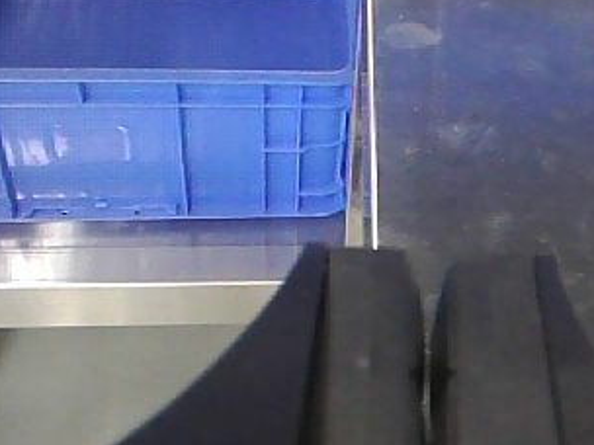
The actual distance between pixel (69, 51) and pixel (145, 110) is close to 26.6 centimetres.
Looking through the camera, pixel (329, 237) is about 81.8 centimetres away.
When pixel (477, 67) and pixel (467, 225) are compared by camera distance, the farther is pixel (477, 67).
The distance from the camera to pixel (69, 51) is 95.9 centimetres.
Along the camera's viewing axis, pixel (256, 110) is 73.4 centimetres out.
